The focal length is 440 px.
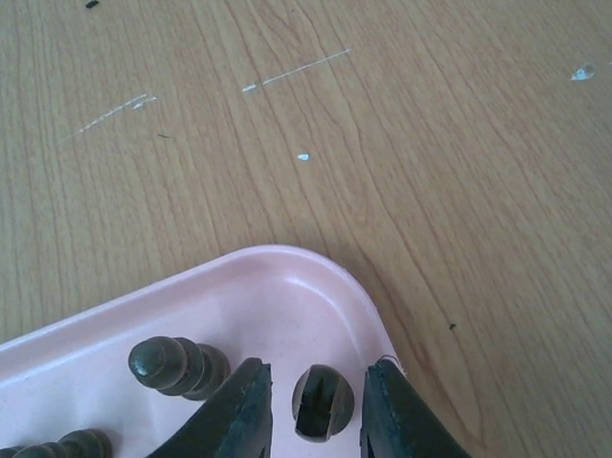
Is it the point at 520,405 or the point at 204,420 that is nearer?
the point at 204,420

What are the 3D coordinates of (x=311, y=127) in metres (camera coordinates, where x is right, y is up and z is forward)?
(0.002, 0.038, 0.167)

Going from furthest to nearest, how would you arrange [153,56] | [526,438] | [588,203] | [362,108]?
1. [153,56]
2. [362,108]
3. [588,203]
4. [526,438]

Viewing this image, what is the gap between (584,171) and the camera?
5.73 inches

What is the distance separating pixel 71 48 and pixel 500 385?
0.720ft

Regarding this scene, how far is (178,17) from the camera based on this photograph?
198 mm

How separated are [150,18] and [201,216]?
0.343ft

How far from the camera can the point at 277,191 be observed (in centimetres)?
15.9

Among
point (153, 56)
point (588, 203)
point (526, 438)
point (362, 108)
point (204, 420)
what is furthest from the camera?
point (153, 56)

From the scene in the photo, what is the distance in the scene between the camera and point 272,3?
19.3 centimetres

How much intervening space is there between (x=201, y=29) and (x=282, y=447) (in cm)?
16.9

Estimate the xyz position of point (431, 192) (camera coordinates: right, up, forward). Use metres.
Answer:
(0.043, 0.012, 0.151)

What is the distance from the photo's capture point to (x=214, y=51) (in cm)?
18.8

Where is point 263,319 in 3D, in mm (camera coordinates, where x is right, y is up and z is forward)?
(-14, -29, 141)

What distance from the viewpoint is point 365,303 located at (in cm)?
12.8

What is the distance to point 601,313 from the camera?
129mm

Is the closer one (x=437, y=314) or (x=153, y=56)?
(x=437, y=314)

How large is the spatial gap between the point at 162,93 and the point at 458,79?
11.8 centimetres

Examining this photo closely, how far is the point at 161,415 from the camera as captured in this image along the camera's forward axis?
13.5 cm

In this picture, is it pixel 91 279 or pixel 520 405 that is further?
pixel 91 279

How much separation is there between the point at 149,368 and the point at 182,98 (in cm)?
11.8

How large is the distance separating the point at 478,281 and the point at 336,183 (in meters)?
0.058

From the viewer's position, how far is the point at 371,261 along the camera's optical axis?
0.145 m
